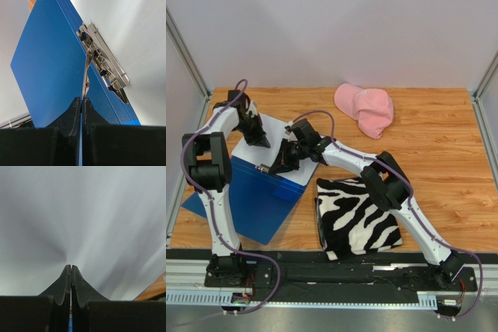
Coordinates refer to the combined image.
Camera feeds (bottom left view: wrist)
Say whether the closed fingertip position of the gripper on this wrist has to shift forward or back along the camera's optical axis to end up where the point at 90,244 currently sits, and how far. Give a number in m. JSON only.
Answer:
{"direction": "forward", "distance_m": 0.025}

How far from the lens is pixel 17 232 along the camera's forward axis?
0.412 ft

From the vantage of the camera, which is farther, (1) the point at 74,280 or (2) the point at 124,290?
(2) the point at 124,290

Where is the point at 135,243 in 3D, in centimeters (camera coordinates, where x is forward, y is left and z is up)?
(21.0, -7.1, 0.8)

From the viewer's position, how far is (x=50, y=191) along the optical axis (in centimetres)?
11.9

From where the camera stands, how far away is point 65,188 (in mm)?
124

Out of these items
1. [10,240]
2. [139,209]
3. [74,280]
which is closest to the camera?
[74,280]

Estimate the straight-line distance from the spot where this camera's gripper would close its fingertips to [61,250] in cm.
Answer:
2.4

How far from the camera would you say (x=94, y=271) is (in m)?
0.205

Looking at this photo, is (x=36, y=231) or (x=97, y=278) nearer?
(x=36, y=231)

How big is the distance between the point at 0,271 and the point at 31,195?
0.258ft

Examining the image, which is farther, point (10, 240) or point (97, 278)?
point (97, 278)

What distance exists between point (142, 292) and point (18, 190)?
0.302 meters

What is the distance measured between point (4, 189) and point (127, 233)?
14.5 cm

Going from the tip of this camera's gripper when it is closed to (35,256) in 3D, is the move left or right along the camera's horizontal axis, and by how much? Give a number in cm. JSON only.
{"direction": "left", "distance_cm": 3.6}

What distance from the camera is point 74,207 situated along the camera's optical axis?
13.7cm

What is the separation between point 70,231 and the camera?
15.0 cm

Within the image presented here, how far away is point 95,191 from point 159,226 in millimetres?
122

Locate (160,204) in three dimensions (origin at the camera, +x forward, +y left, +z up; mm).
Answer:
(189, -94, 54)

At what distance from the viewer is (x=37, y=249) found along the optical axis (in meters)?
0.144

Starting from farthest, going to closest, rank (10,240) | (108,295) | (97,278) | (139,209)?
(108,295)
(97,278)
(139,209)
(10,240)

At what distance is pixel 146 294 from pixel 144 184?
25.5cm

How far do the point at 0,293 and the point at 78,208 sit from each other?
0.120 m

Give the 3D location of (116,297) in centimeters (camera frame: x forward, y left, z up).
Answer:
(27.6, -6.0, -8.8)

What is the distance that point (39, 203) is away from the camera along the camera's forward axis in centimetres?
12.1

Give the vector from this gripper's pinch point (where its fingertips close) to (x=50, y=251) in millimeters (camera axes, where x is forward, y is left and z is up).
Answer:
(4, 22, 17)

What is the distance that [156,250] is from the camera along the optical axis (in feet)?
0.811
